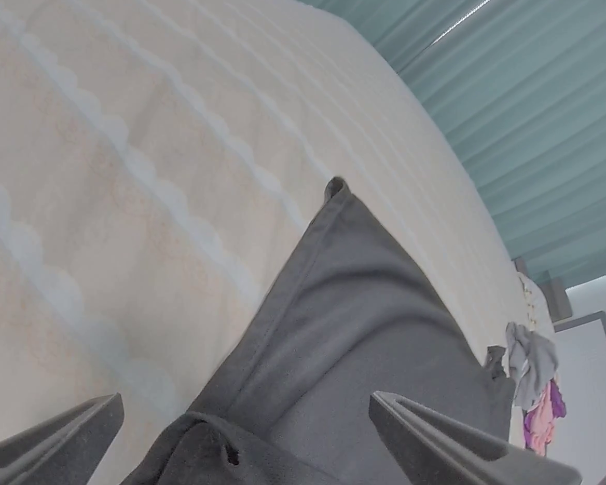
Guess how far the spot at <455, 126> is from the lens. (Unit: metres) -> About 1.373 metres
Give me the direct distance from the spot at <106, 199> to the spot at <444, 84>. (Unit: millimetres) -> About 1665 millimetres
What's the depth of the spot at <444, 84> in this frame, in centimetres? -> About 128.2 centimetres
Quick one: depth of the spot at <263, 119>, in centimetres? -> About 23.4 centimetres
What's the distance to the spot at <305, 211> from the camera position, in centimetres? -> About 21.8 centimetres
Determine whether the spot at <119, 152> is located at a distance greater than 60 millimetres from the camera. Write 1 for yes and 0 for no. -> 1
